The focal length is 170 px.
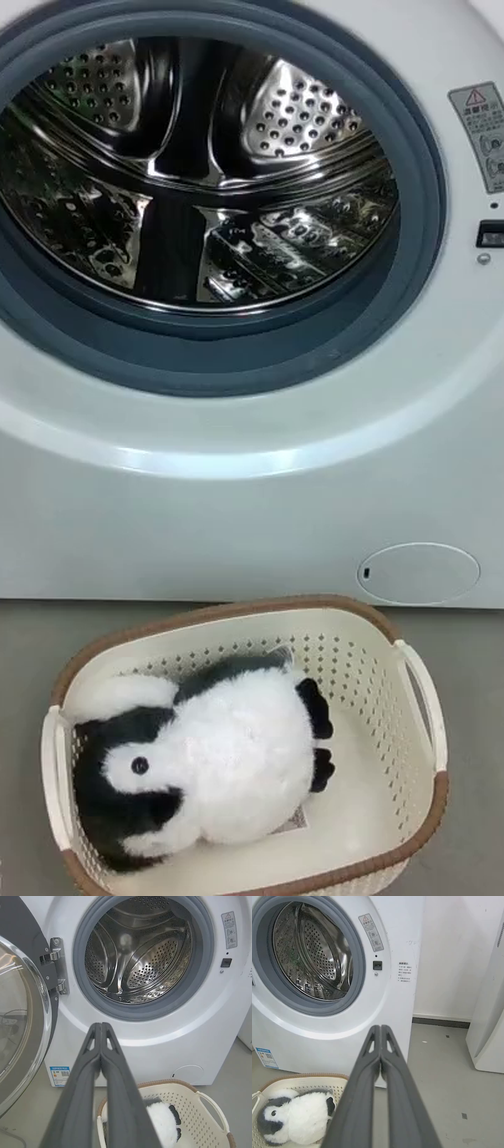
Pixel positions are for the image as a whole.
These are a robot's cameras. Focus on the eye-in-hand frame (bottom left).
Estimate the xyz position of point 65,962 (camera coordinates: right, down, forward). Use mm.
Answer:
(-148, -144, 396)

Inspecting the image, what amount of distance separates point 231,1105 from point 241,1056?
0.991 feet

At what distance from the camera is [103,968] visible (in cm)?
78.2

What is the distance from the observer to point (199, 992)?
48.1 cm

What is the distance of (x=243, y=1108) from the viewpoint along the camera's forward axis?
64.3 cm

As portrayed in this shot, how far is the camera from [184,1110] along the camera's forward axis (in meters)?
0.551

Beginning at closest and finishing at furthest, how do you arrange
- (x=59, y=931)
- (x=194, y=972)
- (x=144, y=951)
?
1. (x=59, y=931)
2. (x=194, y=972)
3. (x=144, y=951)

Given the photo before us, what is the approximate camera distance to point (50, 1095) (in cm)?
62.9

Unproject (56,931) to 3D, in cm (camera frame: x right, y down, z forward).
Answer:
(-15.8, -20.6, 36.1)

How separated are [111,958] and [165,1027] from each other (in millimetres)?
424

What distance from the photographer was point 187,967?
47.0 centimetres

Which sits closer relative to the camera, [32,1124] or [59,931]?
[59,931]

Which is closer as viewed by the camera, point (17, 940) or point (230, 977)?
point (17, 940)

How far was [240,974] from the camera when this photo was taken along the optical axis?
444 mm

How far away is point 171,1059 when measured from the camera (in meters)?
0.582

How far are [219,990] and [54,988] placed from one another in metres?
0.428

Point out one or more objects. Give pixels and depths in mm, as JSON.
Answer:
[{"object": "washing machine", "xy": [162, 1049], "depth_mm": 555}]

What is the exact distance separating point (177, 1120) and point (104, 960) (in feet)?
2.167
